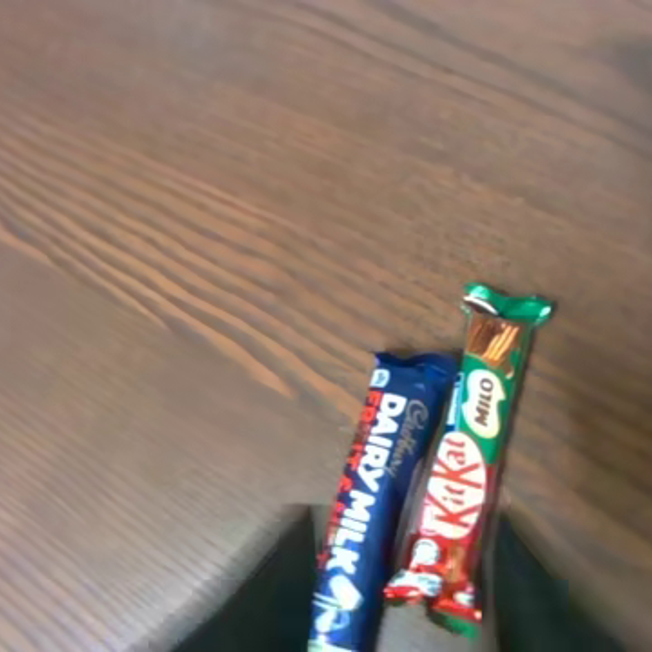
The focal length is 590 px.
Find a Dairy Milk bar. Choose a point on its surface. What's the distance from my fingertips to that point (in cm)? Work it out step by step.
Where the fingertips would meet: pixel (393, 535), depth ≈ 9.5 cm
Dairy Milk bar: pixel (372, 498), depth ≈ 23.4 cm
Ahead = object depth - fingertip depth = 23.4 - 9.5 = 13.9 cm
Right of the fingertips ≈ -1.0 cm
Down from the fingertips ≈ 3.5 cm
Straight-line distance = √(ahead² + right² + down²) = √(13.9² + (-1.0)² + 3.5²) = 14.4 cm
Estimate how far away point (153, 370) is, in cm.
28.8
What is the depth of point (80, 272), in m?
0.31
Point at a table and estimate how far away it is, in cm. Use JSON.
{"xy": [87, 272], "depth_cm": 31.2}
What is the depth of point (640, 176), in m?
0.30
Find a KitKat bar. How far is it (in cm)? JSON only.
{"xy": [469, 460], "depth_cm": 23.8}
